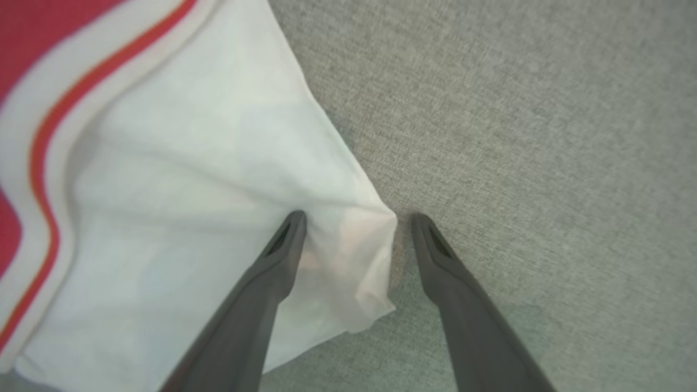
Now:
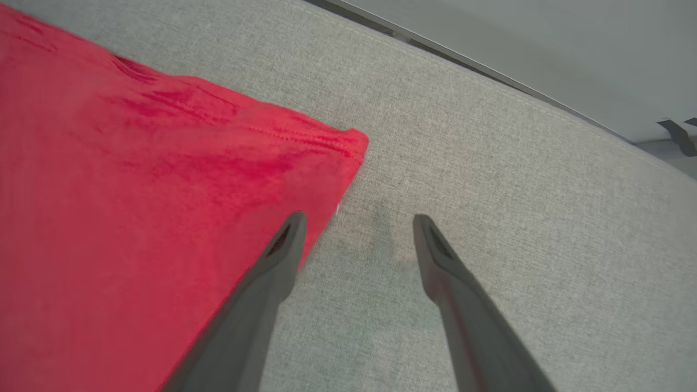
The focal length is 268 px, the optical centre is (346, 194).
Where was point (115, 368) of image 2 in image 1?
out of view
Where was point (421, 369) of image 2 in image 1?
[492, 25]
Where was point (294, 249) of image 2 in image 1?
on the gripper
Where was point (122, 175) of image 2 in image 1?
out of view
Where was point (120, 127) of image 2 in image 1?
out of view
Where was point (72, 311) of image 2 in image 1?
out of view
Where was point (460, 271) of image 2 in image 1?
on the gripper
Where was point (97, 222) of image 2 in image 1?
out of view
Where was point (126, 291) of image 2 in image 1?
out of view
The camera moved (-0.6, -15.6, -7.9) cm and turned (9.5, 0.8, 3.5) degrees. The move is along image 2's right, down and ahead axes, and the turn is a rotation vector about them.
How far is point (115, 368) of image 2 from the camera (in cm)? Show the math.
In image 1: out of view, so can't triangulate
Depth ≈ 14.7 cm
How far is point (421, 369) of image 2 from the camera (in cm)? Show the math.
In image 1: (492, 25)
Lens distortion: small
With the camera's turn undone = (492, 25) rotated by (-9.5, -0.8, -3.5) degrees = (467, 75)
Disparity in y = 75 - 369 = -294 px
Pixels from centre = 75 - 194 = -119 px
Depth = (focal length * move down - pixels from centre * move ahead) / disparity = (268 * (-15.6) - (-119) * (-7.9)) / (-294) = (-4180.8 - 940.1) / (-294) = -5120.9 / (-294) = 17.4 cm
